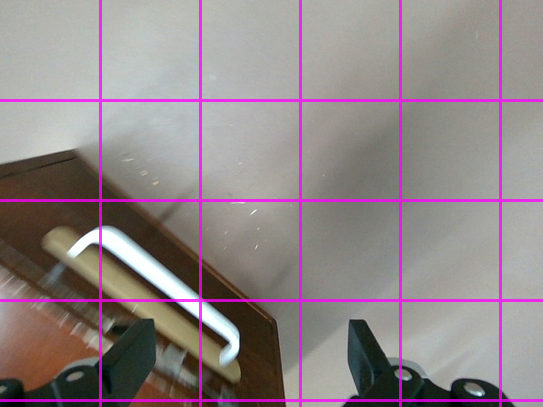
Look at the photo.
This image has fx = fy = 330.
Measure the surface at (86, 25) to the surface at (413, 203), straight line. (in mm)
437
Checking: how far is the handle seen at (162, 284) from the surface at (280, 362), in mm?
196
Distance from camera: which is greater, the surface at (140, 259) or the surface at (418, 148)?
surface at (418, 148)
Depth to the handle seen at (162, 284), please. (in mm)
271
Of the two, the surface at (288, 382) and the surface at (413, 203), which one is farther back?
surface at (288, 382)
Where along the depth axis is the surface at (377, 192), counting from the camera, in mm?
425
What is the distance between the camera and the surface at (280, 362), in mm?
389
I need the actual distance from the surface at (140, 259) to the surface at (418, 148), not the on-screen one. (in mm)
344
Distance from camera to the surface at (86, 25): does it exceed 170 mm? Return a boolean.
true
